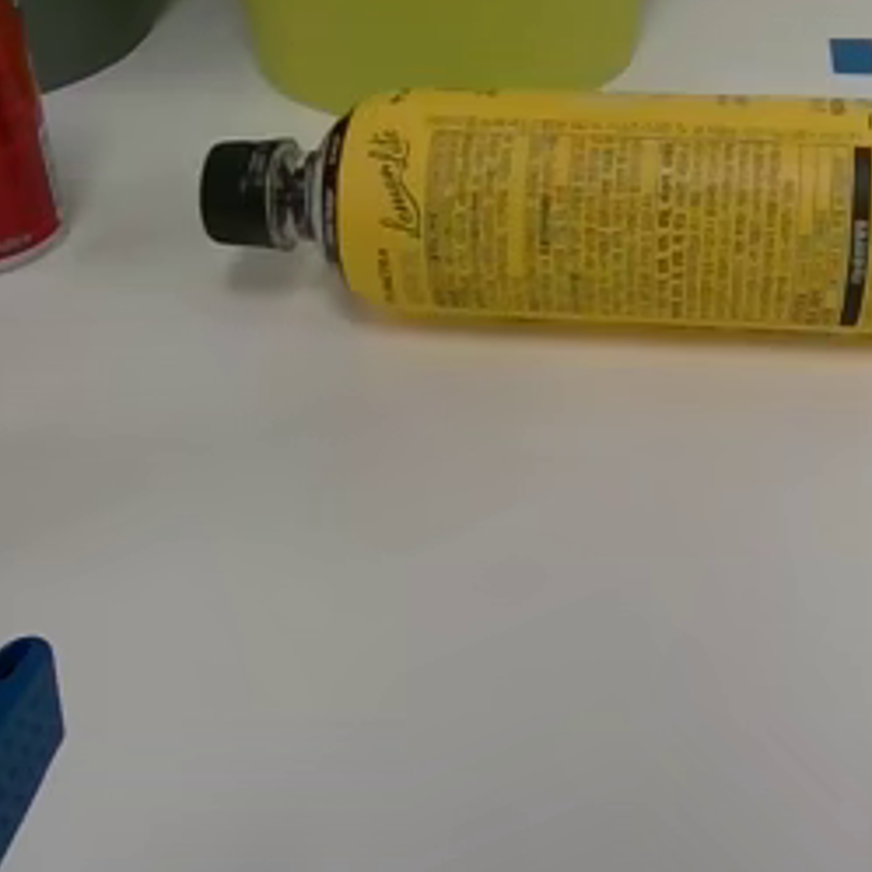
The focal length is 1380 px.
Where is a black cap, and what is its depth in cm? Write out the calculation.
Location: (239, 180)
Edges: (239, 141), (239, 246)
Apparent span = 246 − 141 = 105 px
Physical span ≈ 3.0 cm
Depth = focal length × physical span ÷ apparent span = 1380 × 3.0 ÷ 105 = 39.4 cm
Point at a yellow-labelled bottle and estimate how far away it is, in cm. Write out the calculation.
Location: (730, 211)
Edges: (575, 322), (583, 94)
Apparent span = √((583 − 575)² + (322 − 94)²) = 228 px
Physical span ≈ 6.2 cm
Depth = focal length × physical span ÷ apparent span = 1380 × 6.2 ÷ 228 = 37.5 cm
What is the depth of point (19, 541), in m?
0.32
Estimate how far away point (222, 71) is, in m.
0.56
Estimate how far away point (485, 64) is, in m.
0.51
